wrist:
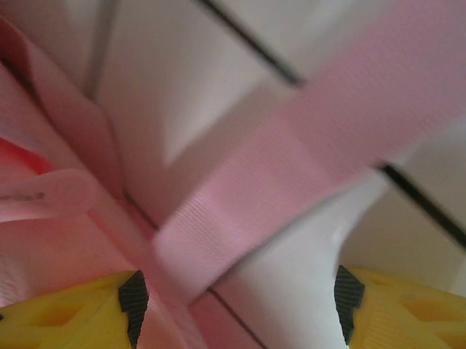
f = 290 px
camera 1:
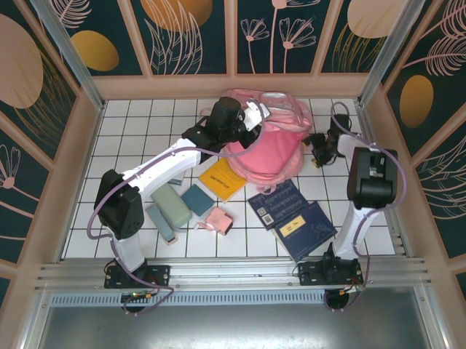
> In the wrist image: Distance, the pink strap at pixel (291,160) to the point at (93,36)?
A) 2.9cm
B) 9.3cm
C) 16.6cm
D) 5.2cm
B) 9.3cm
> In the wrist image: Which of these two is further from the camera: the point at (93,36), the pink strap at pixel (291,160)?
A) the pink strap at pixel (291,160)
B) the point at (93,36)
B) the point at (93,36)
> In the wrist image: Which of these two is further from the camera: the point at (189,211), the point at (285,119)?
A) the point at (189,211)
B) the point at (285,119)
A) the point at (189,211)
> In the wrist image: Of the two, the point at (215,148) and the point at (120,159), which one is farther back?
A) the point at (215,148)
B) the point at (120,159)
B) the point at (120,159)
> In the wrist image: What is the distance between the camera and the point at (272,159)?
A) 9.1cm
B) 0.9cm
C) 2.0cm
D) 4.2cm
A) 9.1cm
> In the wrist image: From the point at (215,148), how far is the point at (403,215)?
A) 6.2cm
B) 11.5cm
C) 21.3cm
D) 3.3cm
A) 6.2cm
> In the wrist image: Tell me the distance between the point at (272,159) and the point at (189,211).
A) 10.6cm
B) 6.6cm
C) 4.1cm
C) 4.1cm
